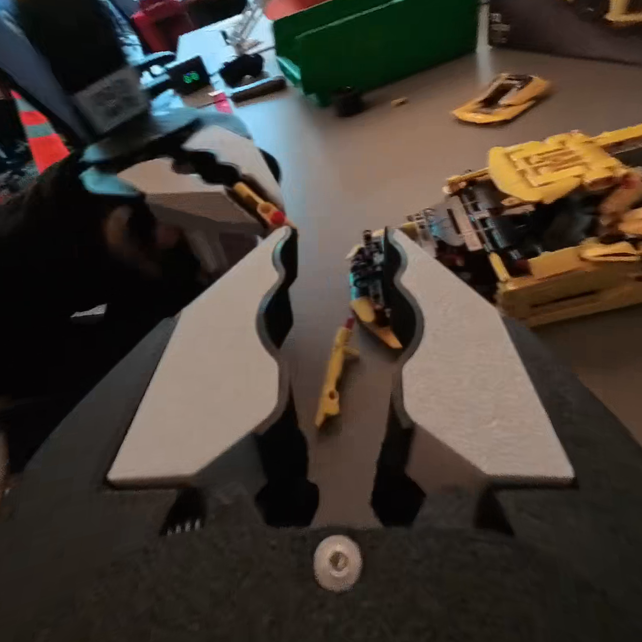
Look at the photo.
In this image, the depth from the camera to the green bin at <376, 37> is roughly 53.6 centimeters.
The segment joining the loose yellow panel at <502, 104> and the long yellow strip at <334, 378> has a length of 37.4 centimeters.
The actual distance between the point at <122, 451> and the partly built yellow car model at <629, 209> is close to 25.4 centimeters.
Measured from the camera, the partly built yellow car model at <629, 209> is 20.9 centimeters away.
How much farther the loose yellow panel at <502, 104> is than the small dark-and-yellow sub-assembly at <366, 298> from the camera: 14.6 centimeters.
